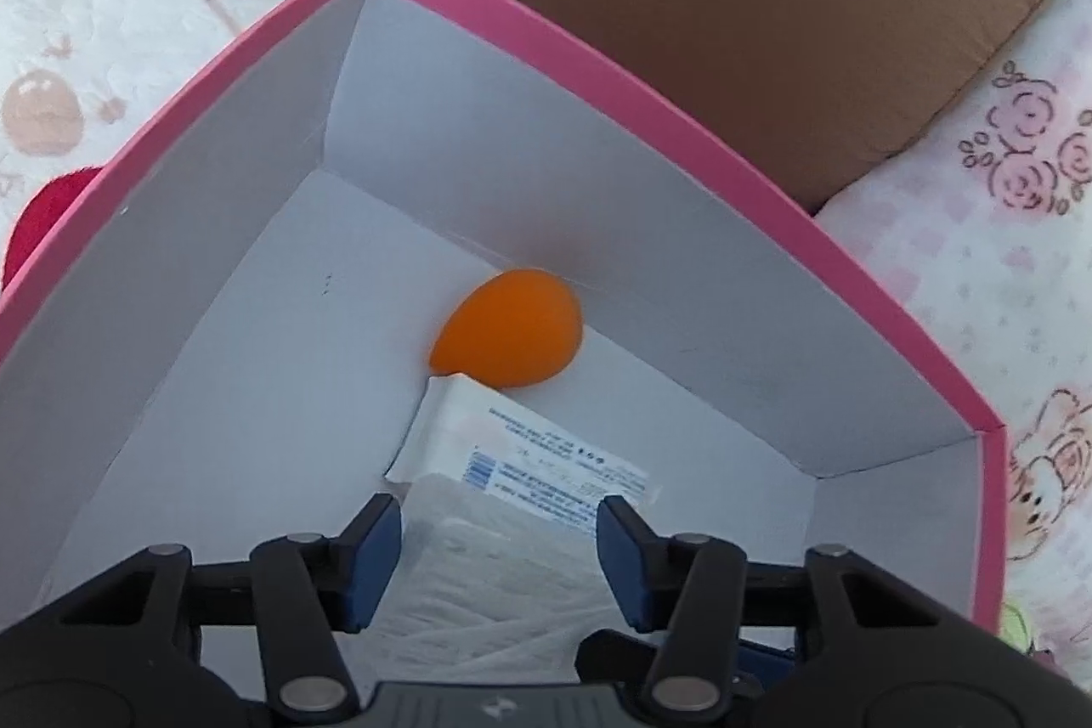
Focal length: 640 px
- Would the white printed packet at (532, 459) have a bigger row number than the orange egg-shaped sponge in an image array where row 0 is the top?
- Yes
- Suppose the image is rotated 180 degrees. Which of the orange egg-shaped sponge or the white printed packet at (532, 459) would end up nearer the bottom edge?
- The orange egg-shaped sponge
